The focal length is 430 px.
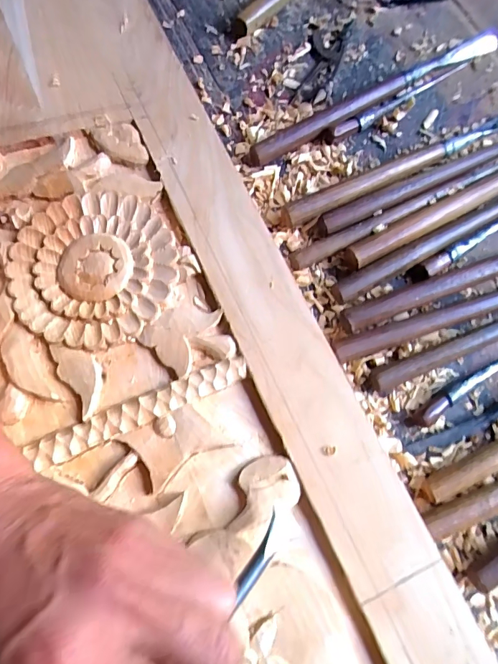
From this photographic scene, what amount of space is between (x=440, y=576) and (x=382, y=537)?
0.035 m

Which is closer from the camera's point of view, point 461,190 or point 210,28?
point 461,190

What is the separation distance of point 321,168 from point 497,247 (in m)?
0.157

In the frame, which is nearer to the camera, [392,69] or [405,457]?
[405,457]

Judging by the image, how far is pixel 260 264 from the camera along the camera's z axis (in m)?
0.281

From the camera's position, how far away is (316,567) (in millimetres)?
238

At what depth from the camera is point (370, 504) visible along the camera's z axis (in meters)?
0.239

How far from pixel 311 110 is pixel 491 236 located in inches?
7.48

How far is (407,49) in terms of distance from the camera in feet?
1.349

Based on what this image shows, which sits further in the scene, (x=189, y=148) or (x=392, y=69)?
(x=392, y=69)

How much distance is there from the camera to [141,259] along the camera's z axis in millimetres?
283

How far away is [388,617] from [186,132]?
326 mm

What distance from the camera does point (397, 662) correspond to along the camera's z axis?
21.7 cm

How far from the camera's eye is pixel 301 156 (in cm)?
37.3

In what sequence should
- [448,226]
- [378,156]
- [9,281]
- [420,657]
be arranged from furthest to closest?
[378,156], [448,226], [9,281], [420,657]

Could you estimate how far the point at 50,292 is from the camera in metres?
0.274

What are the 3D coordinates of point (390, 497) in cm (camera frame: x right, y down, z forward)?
(7.8, 9.2, 23.9)

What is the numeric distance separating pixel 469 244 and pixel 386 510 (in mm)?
219

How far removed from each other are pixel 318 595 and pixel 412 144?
35.4cm

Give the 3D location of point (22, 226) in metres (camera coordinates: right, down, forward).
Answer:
(-0.151, -0.070, 0.287)

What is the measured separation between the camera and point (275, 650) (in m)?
0.221

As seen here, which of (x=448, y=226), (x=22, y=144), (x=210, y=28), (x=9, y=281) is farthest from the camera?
(x=210, y=28)

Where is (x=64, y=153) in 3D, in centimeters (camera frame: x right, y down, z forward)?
(-13.0, -12.5, 30.4)
